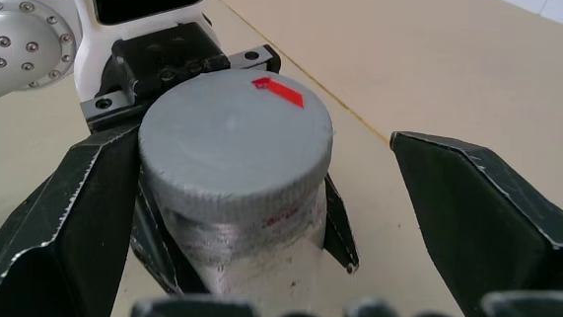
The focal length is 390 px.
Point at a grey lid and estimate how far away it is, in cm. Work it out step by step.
Position in the image: (231, 152)
Edges: (140, 146), (331, 146)
Size in the image = 331 − 140 = 191 px
Physical size ≈ 4.4 cm
Depth = focal length × physical size / size in the image = 390 × 4.4 / 191 = 9.0 cm
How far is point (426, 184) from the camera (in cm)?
8.7
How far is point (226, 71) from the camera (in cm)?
11.5
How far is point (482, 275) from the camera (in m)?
0.069
